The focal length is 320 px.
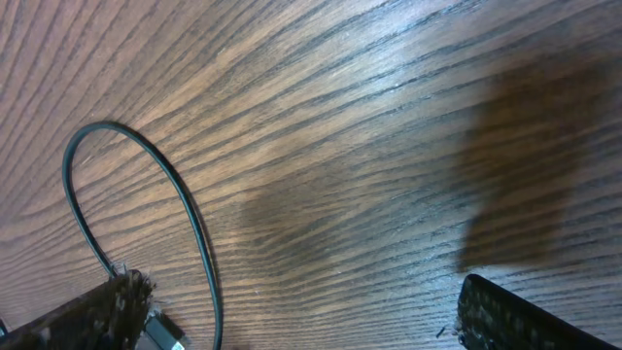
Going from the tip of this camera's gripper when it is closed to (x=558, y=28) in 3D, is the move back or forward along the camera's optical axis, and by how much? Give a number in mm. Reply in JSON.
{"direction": "back", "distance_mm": 18}

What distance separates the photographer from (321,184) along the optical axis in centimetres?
11.8

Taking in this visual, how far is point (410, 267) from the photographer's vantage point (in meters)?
0.114

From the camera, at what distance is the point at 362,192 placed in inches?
4.43

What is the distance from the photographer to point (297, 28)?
10.3 cm

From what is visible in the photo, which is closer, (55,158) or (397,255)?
(397,255)

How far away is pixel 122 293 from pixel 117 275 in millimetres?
147

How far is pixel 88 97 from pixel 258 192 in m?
0.103

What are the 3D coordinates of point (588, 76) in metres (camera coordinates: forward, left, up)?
(0.077, -0.069, 0.024)

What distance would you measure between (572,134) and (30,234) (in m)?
0.320

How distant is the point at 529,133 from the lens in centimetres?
8.6

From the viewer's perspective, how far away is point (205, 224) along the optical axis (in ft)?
0.496

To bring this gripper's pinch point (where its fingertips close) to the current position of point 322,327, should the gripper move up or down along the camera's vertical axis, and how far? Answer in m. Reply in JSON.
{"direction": "down", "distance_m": 0.035}

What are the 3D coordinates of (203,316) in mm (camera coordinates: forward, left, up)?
(177, 59, -81)

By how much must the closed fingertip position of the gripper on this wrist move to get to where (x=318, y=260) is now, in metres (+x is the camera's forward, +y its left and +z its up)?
(0.036, -0.004, -0.001)

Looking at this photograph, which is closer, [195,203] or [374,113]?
[374,113]

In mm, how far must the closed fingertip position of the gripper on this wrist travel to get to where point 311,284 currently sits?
44

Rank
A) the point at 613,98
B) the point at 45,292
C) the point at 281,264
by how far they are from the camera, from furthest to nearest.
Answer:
the point at 45,292
the point at 281,264
the point at 613,98

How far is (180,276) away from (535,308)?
16.2 cm

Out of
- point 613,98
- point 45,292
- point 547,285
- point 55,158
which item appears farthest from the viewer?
point 45,292

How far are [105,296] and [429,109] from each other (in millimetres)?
100

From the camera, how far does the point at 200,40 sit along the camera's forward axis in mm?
119

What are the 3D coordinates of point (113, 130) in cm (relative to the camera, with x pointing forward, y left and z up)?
(15.7, 9.8, 2.1)

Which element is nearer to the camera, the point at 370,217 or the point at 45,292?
the point at 370,217

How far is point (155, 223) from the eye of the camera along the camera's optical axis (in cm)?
16.7

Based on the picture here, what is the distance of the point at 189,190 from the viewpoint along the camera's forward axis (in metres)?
0.148

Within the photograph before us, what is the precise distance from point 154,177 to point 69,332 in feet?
0.332
